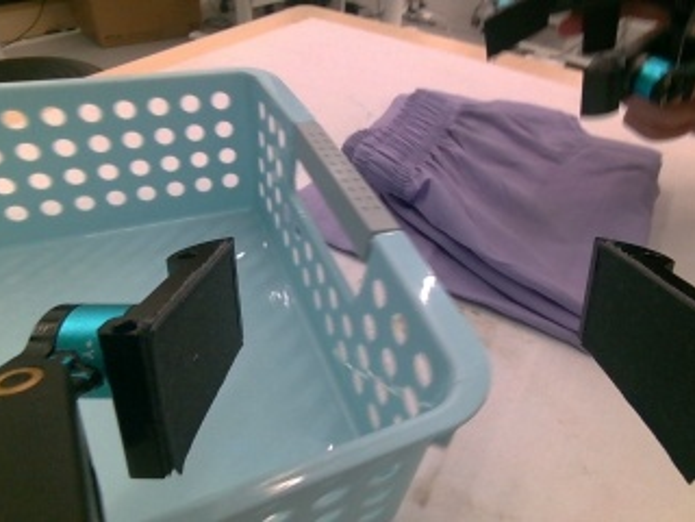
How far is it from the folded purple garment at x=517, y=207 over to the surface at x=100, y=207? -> 24.1 cm.
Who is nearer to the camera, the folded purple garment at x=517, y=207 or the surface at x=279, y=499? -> The surface at x=279, y=499.
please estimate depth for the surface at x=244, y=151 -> 26.8 cm.
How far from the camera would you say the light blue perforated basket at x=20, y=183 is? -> 23.7 cm.
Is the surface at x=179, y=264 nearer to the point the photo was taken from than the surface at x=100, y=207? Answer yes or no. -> Yes.
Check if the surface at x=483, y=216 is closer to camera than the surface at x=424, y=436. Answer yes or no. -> No.
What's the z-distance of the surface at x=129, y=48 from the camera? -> 225.8 cm.
